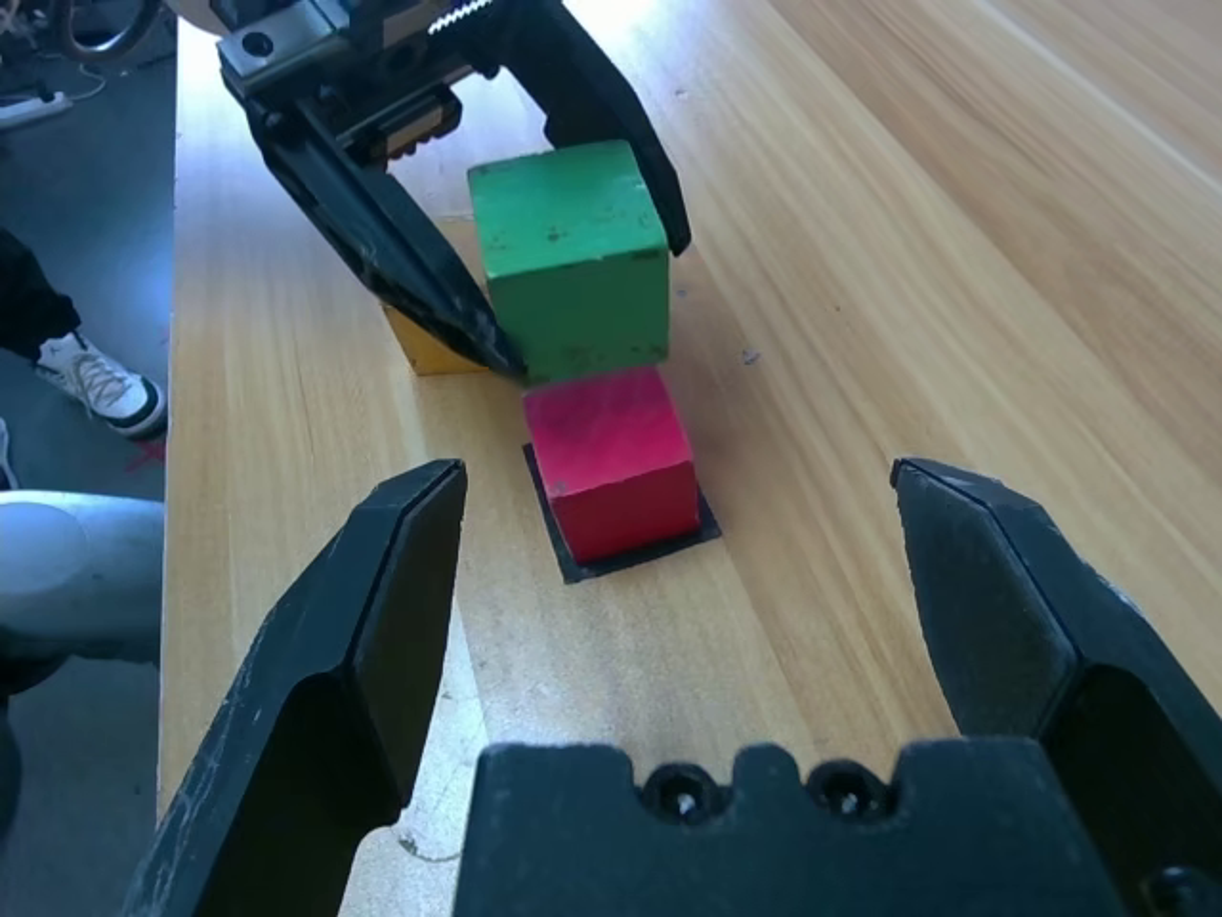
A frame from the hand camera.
### Nearer to camera: the shoe at (111,392), or the green block at (569,230)?
the green block

### Determine the physical width of the green block at (569,230).
approximately 41 mm

### How far back from the lens is the red block at (613,453)?
approximately 206 mm

